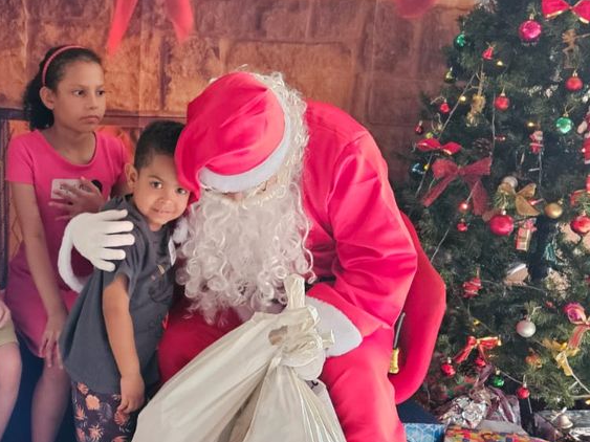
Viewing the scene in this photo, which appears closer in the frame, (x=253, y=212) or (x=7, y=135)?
(x=253, y=212)

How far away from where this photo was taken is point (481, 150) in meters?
2.48

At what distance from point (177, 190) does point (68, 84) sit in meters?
0.56

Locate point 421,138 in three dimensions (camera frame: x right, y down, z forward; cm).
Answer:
(40, -26, 262)

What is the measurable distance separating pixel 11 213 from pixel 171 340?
37.8 inches

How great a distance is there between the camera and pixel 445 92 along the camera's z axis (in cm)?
262

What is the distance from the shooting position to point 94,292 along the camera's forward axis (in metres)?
1.77

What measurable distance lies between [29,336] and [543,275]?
5.07ft

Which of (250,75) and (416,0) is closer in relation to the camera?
(250,75)

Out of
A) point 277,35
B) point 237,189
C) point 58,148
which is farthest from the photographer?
point 277,35

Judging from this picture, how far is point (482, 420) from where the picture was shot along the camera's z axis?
2353mm

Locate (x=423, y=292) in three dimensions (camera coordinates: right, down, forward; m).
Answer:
(0.31, 0.18, 1.97)

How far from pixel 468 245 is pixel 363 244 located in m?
0.68

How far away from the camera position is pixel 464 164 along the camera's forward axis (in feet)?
8.14

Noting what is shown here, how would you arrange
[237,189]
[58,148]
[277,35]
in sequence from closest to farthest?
[237,189]
[58,148]
[277,35]

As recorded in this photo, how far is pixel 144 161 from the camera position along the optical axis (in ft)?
5.84

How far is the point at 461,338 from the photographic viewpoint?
2.45 m

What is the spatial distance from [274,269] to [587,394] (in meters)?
1.15

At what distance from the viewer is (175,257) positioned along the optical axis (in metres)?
1.87

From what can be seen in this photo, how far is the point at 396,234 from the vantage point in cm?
184

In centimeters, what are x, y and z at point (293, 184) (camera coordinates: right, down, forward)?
(-1, -8, 185)

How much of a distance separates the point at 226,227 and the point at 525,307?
3.37ft

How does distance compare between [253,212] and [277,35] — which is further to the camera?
[277,35]
